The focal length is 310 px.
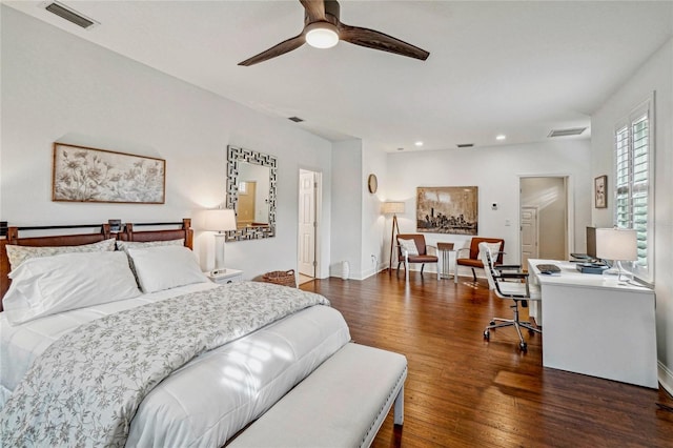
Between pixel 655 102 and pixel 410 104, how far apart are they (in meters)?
2.35

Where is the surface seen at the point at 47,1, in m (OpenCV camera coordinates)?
(-2.04, -1.57, 2.22)

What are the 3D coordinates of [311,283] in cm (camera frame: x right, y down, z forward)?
(-47, 113, 597)

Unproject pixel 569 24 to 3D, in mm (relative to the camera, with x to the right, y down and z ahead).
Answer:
(1775, -1519, 2395)

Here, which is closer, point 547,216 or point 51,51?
point 51,51

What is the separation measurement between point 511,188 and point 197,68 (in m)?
6.09

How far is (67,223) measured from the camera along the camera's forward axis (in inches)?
104

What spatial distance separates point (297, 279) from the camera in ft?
18.1

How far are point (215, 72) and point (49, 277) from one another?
2.36 m

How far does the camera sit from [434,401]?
226cm

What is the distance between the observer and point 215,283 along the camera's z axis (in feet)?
10.4

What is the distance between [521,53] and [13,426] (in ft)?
13.7

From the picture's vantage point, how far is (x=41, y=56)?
248 cm

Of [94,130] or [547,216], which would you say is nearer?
[94,130]

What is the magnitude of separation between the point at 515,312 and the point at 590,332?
0.79 metres

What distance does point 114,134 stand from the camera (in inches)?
116

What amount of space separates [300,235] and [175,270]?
3993 millimetres

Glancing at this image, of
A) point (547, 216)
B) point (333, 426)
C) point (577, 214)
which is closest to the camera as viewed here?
point (333, 426)

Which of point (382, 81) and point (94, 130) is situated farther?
point (382, 81)

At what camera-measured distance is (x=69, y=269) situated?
2170mm

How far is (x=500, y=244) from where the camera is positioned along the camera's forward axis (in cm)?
605

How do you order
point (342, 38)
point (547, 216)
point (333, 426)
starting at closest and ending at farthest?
point (333, 426) < point (342, 38) < point (547, 216)

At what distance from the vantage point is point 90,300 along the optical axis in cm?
220
